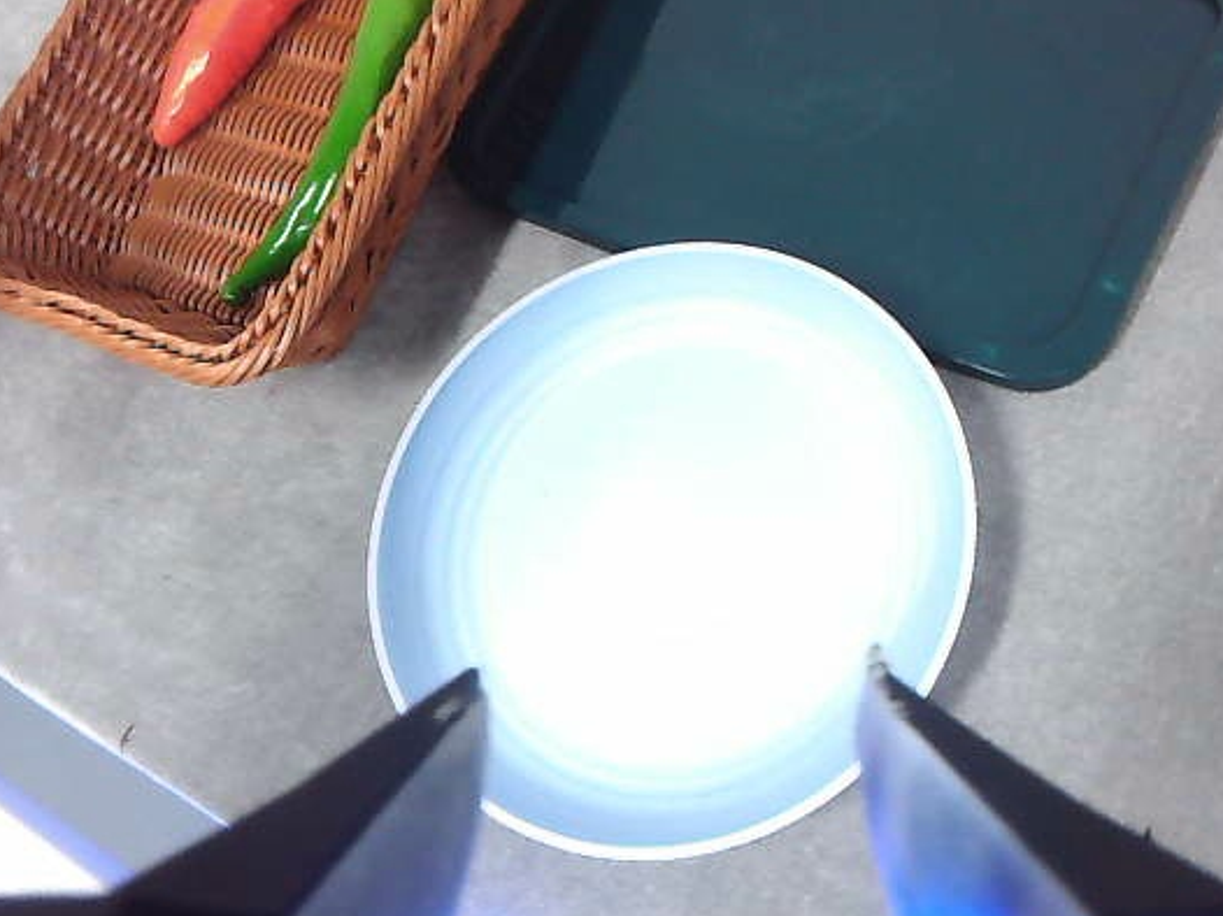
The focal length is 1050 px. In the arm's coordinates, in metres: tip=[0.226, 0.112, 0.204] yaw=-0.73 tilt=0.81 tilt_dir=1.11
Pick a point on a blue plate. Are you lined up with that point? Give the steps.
Blue plate: at (435, 498)
Going straight down, the gripper lands at: (846, 834)
Offset right in the image ≈ -0.139 m
Offset up in the image ≈ 0.117 m
Image right, in the arm's axes = (cos(yaw), sin(yaw)) = (cos(-0.73), sin(-0.73)) = (0.745, -0.667)
Image up, in the arm's axes = (-sin(yaw), cos(yaw)) = (0.667, 0.745)
Move = offset right × image right + offset up × image up = -0.139 × (0.745, -0.667) + 0.117 × (0.667, 0.745) = (-0.026, 0.180) m
New position = tip + move = (0.226, 0.112) + (-0.026, 0.180) = (0.200, 0.292) m
Length of the move = √((-0.026)² + 0.180²) = 0.182 m
Lined up (within 0.02 m)? 0.182 ≥ 0.02, so no
